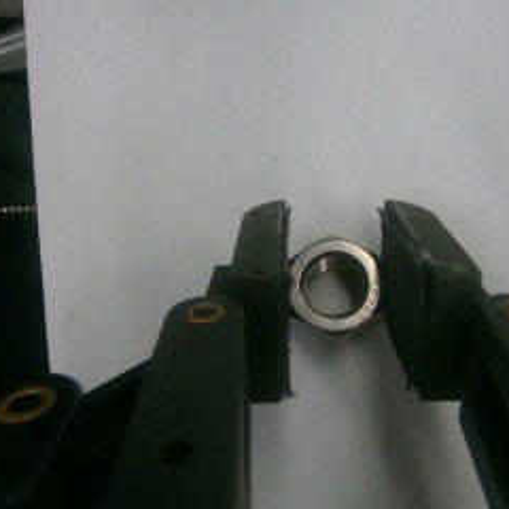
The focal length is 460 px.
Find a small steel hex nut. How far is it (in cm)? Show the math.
Location: (331, 255)
Edge pixels: (336, 238), (336, 338)
Size in pixels = 338 - 238 = 100 px
Actual size ≈ 1.9 cm
Depth = focal length × actual size / size in pixels = 460 × 1.9 / 100 = 8.7 cm
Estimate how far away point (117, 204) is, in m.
0.128
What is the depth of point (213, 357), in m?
0.064
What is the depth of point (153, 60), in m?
0.144
